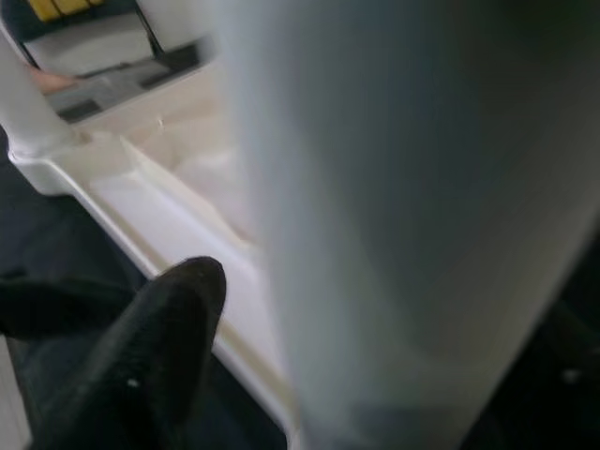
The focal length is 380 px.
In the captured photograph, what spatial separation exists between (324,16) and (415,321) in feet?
0.19

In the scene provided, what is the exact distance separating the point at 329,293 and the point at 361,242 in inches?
0.56

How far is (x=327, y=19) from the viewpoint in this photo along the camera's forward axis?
0.07 metres

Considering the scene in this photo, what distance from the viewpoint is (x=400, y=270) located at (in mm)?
60

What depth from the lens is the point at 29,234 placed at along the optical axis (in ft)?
0.96

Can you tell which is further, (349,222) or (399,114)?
(349,222)

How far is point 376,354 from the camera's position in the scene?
0.211 feet

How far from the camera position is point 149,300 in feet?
0.23

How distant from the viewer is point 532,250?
55mm

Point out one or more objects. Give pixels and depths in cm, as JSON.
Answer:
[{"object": "leg", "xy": [412, 226], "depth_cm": 5.8}]

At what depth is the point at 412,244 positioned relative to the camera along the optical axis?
0.192 ft

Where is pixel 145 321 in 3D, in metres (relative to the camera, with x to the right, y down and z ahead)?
(-0.027, 0.017, 0.065)

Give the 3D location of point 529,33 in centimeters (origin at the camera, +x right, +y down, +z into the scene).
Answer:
(5.7, -4.7, 9.4)

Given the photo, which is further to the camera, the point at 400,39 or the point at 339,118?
the point at 339,118

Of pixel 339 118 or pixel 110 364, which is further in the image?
pixel 339 118

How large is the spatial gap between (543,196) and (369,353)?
0.120 feet

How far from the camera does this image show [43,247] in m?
0.28

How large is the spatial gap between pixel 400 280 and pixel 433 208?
0.50 inches
